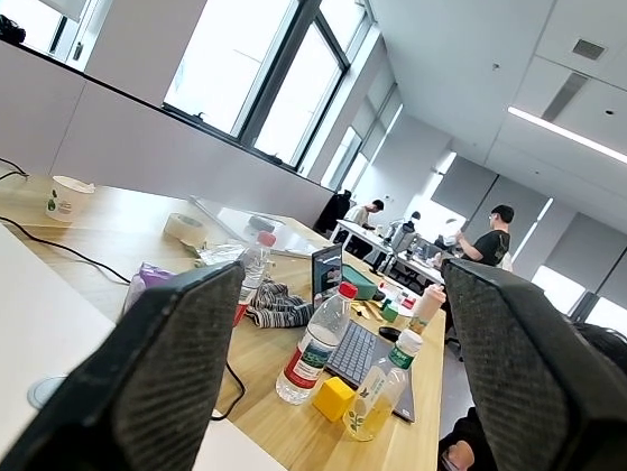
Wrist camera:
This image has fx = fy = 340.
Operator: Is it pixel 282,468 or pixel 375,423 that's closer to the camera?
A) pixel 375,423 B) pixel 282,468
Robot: B
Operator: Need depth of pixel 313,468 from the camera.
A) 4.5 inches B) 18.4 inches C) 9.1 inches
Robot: B
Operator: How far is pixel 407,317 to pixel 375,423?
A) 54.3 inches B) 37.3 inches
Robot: B
